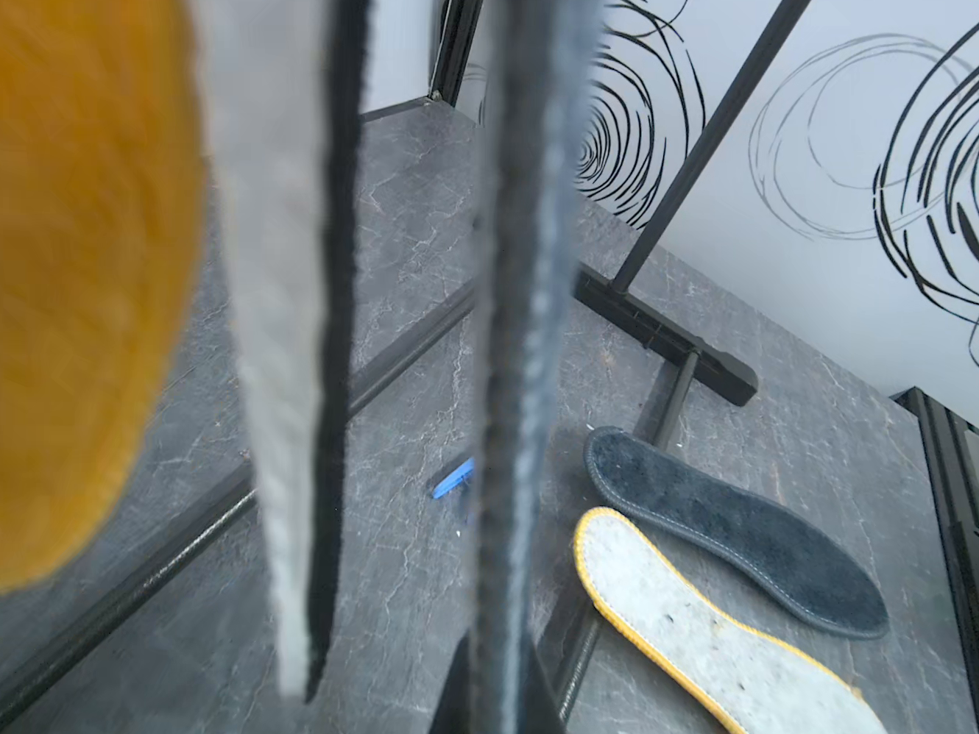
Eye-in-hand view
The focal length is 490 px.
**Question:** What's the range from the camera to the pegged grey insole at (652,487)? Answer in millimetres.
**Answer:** About 336 millimetres.

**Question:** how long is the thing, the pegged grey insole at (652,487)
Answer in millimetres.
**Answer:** That's around 258 millimetres.

